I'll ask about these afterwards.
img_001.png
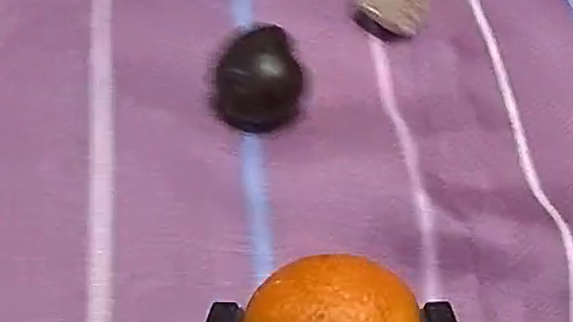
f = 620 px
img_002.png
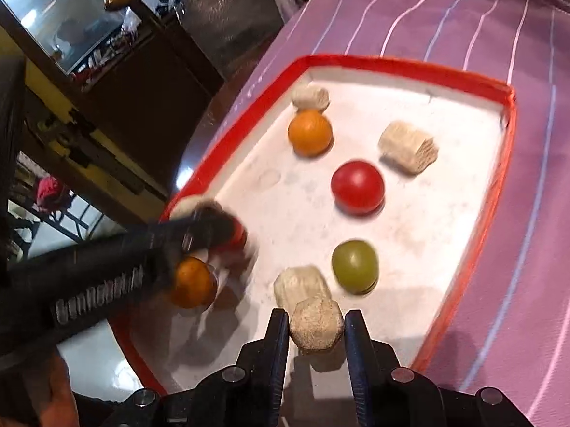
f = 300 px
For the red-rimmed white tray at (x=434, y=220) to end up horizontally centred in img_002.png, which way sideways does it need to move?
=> left
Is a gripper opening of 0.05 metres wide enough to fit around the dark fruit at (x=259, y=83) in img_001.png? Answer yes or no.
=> yes
